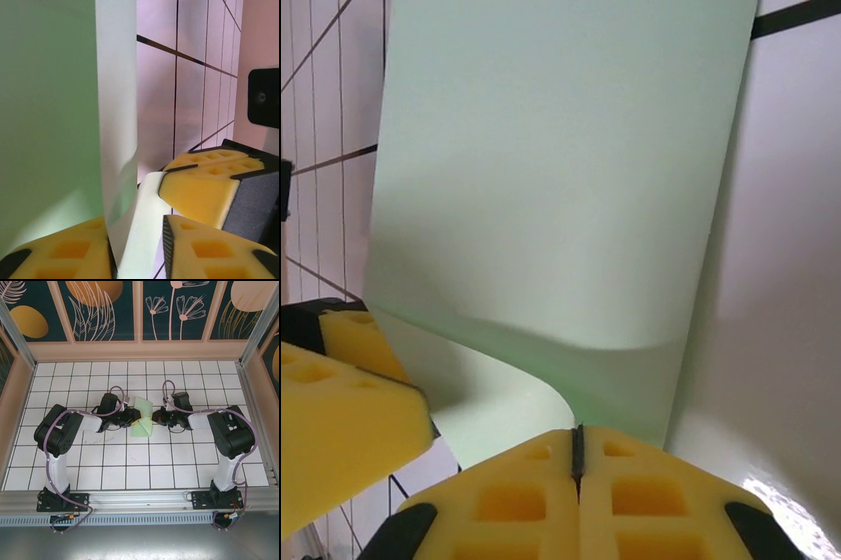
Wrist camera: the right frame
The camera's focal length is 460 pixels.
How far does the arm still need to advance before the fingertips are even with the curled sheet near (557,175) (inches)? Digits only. 1.8
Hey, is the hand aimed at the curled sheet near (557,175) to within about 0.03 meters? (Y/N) N
